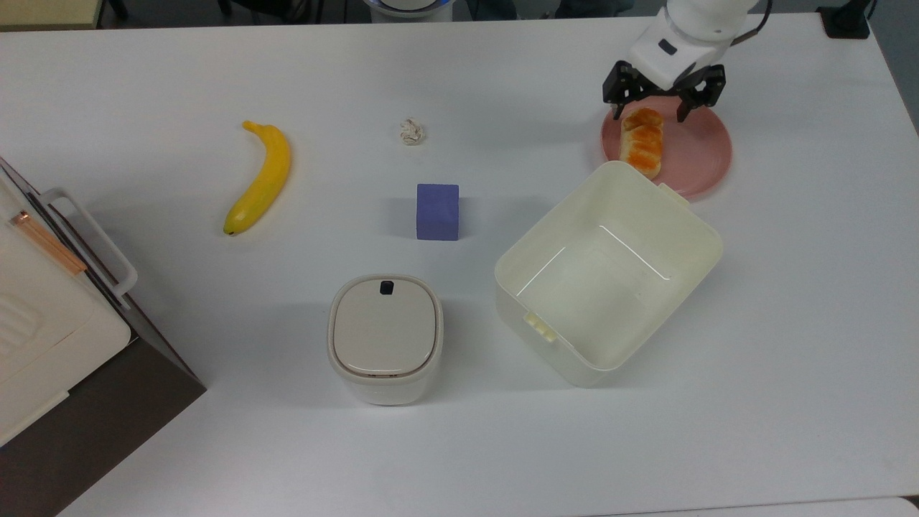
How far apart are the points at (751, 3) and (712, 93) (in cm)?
20.0
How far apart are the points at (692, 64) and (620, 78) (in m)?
0.120
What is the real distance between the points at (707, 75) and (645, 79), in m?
0.080
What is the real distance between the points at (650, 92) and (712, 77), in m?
0.080
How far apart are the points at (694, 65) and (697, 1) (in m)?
0.082
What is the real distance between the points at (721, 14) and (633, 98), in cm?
19.8
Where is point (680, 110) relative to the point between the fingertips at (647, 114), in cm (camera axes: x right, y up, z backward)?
4.4, 0.2, 1.3
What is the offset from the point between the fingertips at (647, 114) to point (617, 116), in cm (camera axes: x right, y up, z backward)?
-4.5, -0.6, 1.1
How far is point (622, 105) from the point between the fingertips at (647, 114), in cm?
5.9
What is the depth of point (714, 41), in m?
0.706
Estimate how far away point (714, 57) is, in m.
0.738
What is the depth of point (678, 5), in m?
0.700
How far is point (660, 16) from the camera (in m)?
0.725
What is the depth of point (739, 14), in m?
0.676
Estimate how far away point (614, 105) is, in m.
0.891
